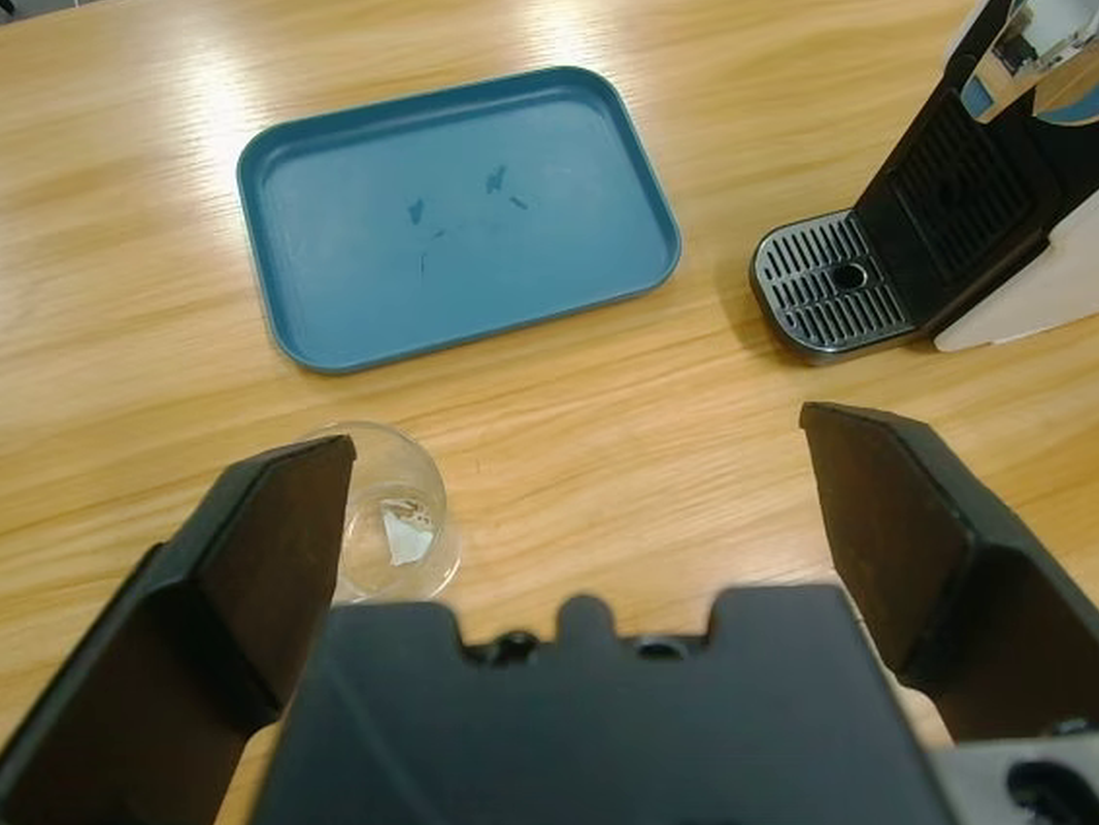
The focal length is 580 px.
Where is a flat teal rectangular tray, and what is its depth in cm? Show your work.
Position in the image: (453, 204)
Endpoints: (254, 263), (650, 167)
Size in the image = √((650 - 254)² + (263 - 167)²) = 407 px
Actual size ≈ 24.2 cm
Distance from the camera = focal length · actual size / size in the image = 580 · 24.2 / 407 = 34.5 cm
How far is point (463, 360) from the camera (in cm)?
32.5
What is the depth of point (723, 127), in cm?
38.1
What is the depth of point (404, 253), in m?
0.339
